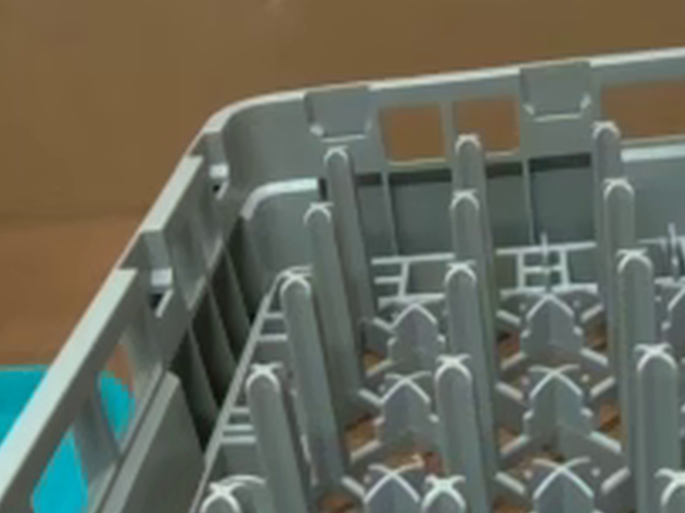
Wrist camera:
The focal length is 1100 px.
### Is the surface at [224, 1] located more distant from the camera compared to the surface at [261, 288]? Write 1 for yes and 0 for no.
1

### Hey, which is nearer the camera, the surface at [136, 403] or the surface at [548, 359]?
The surface at [136, 403].

### How far back from the lens is the surface at [82, 396] in cm?
Approx. 30.9cm.

### Determine whether the surface at [268, 244] is located at a distance greater than 26cm from the camera. Write 1 for yes and 0 for no.
1

### Estimate the distance between the camera and the surface at [453, 106]. Measure in cm.
Approx. 48.1cm.

